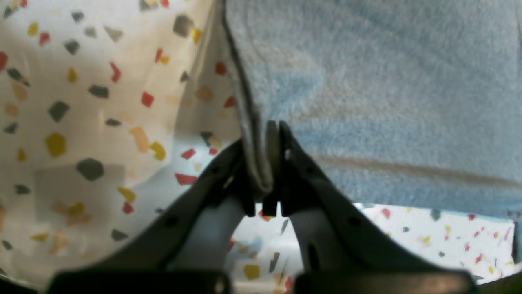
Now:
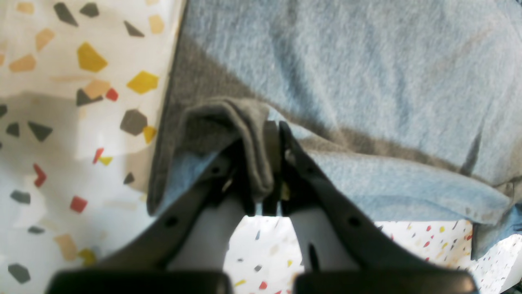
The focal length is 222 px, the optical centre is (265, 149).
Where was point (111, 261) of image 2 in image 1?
on the gripper
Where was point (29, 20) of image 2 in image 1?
out of view
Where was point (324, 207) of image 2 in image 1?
on the gripper
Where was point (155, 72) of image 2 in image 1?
out of view
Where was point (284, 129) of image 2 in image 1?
on the gripper
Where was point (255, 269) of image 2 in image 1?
hidden
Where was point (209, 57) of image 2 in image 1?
out of view
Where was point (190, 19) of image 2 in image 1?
out of view
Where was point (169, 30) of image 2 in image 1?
out of view
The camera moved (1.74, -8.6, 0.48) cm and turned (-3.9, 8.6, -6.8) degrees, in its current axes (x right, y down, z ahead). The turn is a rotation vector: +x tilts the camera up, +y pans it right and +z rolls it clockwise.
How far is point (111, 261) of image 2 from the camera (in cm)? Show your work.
Same point in image 1: it moves with the camera, so can't triangulate
Depth: about 5.2 cm
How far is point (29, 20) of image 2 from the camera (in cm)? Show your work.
Same point in image 1: out of view, so can't triangulate
Depth: about 10.0 cm
